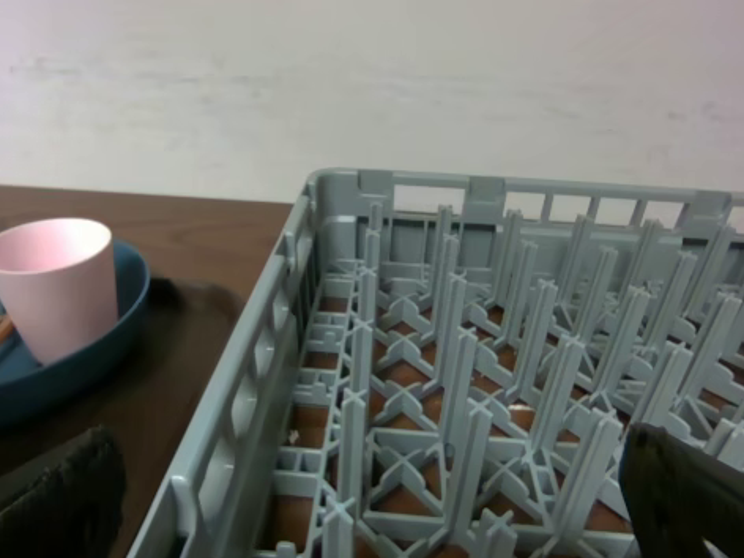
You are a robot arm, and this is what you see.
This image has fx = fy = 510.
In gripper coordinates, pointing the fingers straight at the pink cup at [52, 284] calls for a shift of 18.0 centimeters left and 5.3 centimeters down.
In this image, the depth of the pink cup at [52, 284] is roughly 29.5 centimeters.
